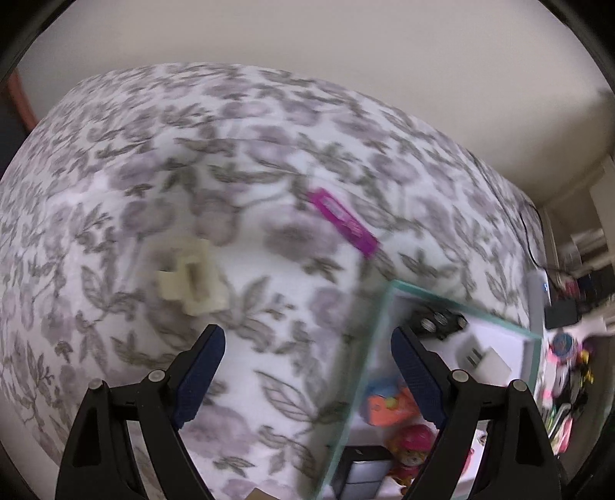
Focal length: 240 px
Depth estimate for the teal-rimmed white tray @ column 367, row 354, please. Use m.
0.168
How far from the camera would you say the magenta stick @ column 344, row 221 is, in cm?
21.5
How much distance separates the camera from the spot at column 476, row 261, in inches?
9.6
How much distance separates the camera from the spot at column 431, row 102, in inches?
11.5
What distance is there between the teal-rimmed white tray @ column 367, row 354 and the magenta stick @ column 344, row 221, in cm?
11.9
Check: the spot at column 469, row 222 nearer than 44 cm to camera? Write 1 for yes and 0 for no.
1
